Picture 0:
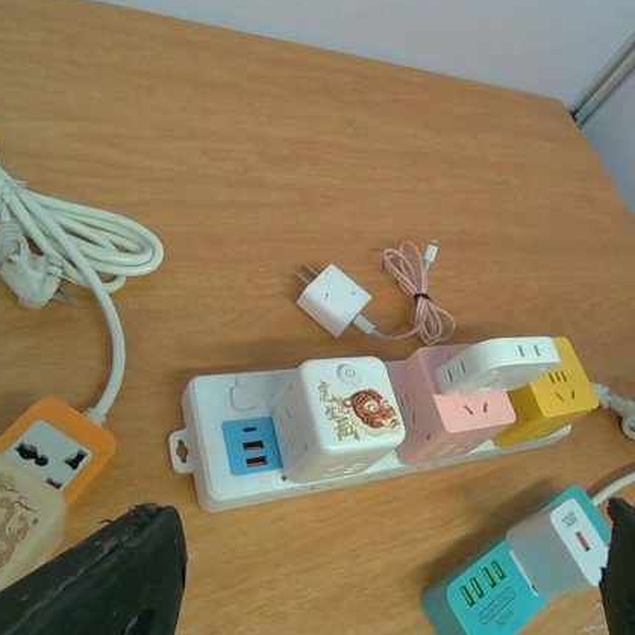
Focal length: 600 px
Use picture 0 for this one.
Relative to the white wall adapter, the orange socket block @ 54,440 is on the left in the image.
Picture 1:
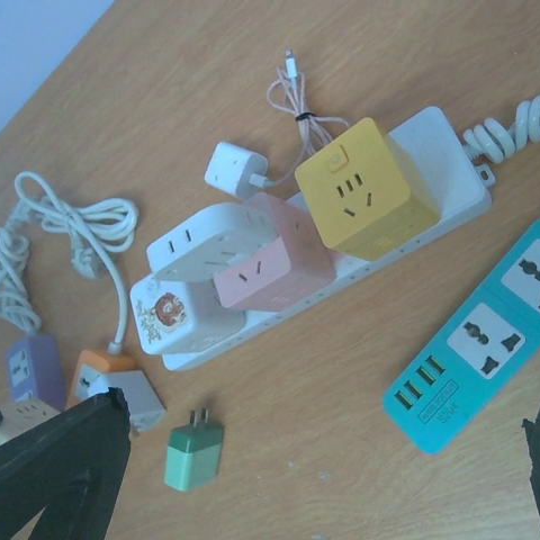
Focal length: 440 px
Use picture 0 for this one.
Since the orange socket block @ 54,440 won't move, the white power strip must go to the left in the image to meet it.
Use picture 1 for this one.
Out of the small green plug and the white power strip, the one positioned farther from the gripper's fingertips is the small green plug.
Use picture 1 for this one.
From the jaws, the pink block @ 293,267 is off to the left as seen in the photo.
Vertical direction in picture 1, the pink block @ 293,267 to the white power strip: up.
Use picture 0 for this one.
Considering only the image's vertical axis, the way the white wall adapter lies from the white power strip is up.
